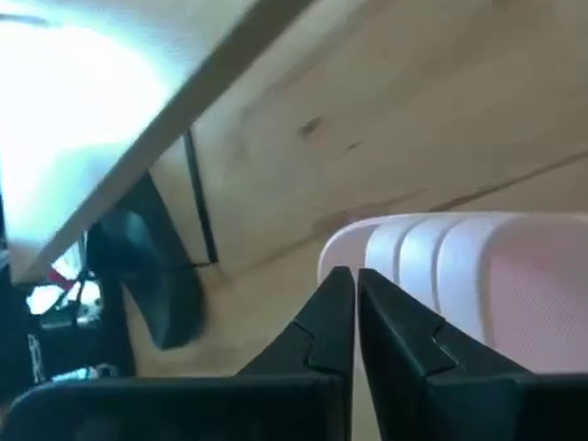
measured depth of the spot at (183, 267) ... 41.9 cm
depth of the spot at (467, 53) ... 20.2 cm
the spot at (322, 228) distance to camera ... 28.1 cm
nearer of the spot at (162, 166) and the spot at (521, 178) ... the spot at (521, 178)
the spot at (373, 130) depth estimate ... 24.7 cm
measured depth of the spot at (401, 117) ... 23.2 cm
